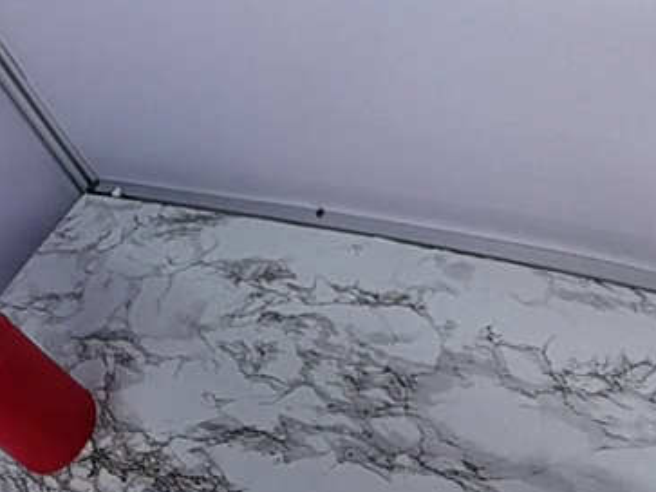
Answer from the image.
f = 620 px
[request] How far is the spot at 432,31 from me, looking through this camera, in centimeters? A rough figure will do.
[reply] Its depth is about 45 cm.
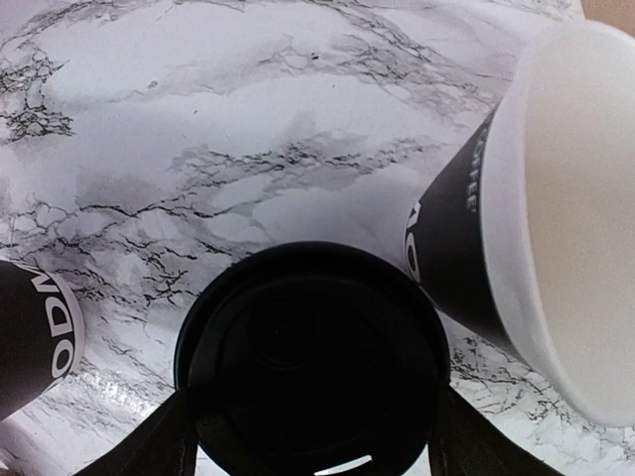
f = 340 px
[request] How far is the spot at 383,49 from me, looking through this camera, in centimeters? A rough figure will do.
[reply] Its depth is about 16 cm.
